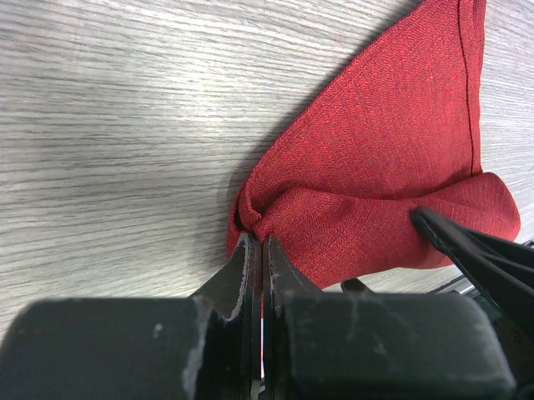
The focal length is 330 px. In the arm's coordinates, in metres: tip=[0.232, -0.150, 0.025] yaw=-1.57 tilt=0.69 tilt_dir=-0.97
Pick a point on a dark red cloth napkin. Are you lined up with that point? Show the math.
Dark red cloth napkin: at (385, 145)
Where the gripper would land if it went straight down: (244, 227)
Offset right in the image ≈ 0.095 m
Offset up in the image ≈ 0.025 m
Image right, in the arm's axes = (cos(yaw), sin(yaw)) = (cos(-1.57), sin(-1.57)) = (0.001, -1.000)
Image up, in the arm's axes = (-sin(yaw), cos(yaw)) = (1.000, 0.001)
Move = offset right × image right + offset up × image up = 0.095 × (0.001, -1.000) + 0.025 × (1.000, 0.001) = (0.025, -0.095) m
New position = tip + move = (0.232, -0.150) + (0.025, -0.095) = (0.257, -0.245) m
Distance to move = √(0.025² + (-0.095)²) = 0.098 m
Lined up (within 0.02 m)? 0.098 ≥ 0.02, so no
